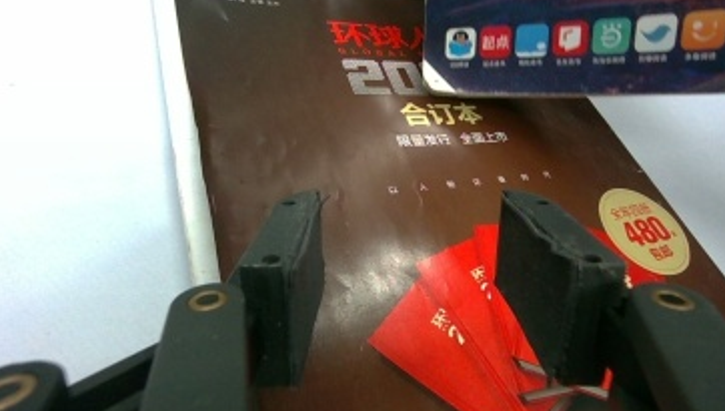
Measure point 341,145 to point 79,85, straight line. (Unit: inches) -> Around 3.7 inches.
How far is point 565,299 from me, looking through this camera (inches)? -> Its depth is about 2.9 inches.
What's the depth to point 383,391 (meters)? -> Somewhere near 0.121 meters.
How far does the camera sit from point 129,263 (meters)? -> Close to 0.126 meters.
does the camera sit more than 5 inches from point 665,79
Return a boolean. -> True
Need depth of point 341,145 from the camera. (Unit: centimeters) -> Maybe 16.7 centimeters.
